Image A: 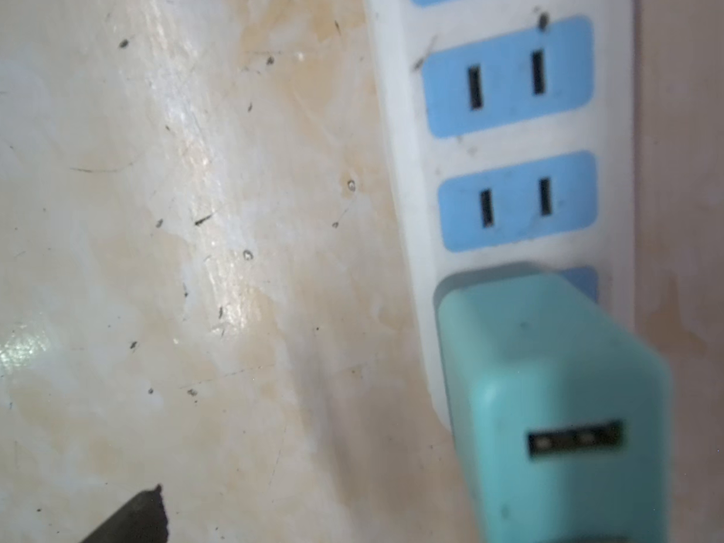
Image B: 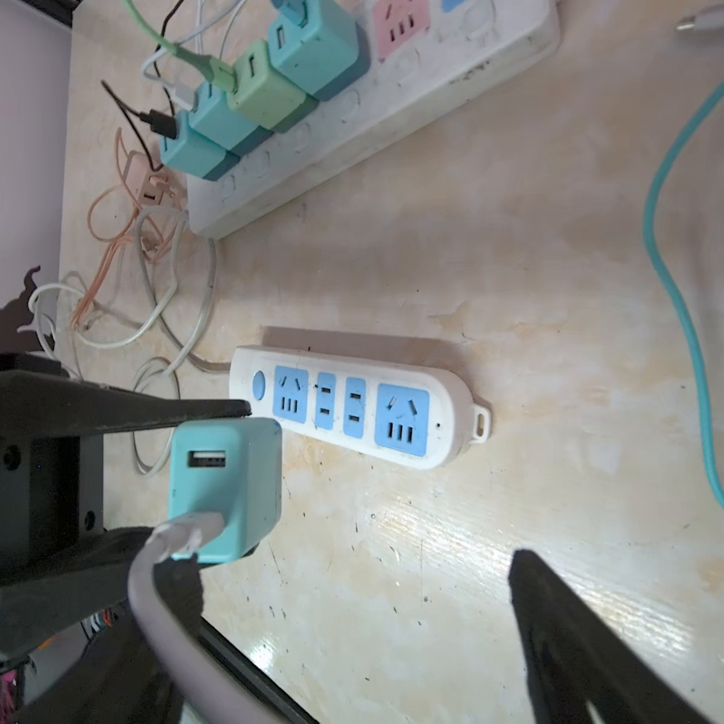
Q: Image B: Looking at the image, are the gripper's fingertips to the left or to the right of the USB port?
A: right
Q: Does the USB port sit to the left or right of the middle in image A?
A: right
